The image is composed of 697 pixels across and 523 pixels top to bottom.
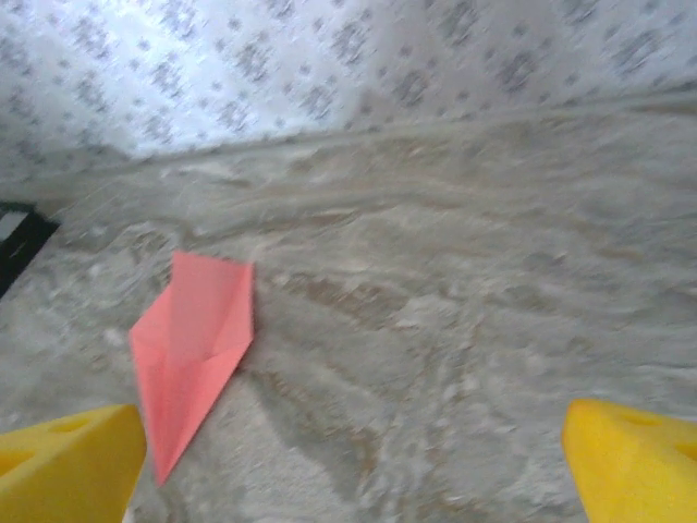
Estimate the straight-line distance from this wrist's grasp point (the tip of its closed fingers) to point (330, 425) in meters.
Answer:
0.256

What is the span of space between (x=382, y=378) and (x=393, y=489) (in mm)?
80

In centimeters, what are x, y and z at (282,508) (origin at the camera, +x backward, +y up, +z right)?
(-30.6, -17.8, -4.9)

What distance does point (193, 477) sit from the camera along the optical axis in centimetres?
33.4

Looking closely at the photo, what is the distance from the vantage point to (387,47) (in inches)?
17.63

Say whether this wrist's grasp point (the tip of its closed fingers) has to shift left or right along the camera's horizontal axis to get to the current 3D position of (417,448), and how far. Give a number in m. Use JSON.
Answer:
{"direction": "right", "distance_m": 0.048}

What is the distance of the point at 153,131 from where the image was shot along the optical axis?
57.7cm

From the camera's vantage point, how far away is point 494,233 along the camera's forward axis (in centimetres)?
39.3

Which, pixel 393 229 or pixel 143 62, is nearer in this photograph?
pixel 393 229

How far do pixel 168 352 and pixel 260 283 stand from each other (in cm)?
10.8

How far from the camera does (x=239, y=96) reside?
51.9 centimetres

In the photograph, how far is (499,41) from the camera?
0.430 metres

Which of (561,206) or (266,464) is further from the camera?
(561,206)

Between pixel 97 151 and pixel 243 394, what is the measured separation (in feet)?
1.546

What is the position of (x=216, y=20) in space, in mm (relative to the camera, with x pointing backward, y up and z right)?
(-447, 256, -142)

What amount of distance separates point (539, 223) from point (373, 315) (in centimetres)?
17.4

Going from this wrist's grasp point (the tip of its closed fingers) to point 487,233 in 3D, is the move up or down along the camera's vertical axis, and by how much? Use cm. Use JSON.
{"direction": "up", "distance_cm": 6.2}

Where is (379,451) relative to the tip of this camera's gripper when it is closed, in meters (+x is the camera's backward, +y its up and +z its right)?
(-0.218, -0.104, 0.021)

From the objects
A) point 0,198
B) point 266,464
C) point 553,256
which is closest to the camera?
point 266,464

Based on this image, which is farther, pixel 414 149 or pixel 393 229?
pixel 414 149

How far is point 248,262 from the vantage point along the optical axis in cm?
44.9

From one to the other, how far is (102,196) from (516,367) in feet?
1.863

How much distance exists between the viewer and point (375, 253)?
0.415 m

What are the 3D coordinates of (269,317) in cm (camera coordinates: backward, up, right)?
(-40.3, -5.3, -7.6)

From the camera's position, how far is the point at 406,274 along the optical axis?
39.3cm

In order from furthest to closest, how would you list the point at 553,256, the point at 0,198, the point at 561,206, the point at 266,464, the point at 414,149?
the point at 0,198 > the point at 414,149 > the point at 561,206 > the point at 553,256 > the point at 266,464

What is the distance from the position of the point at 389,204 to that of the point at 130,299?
0.983ft
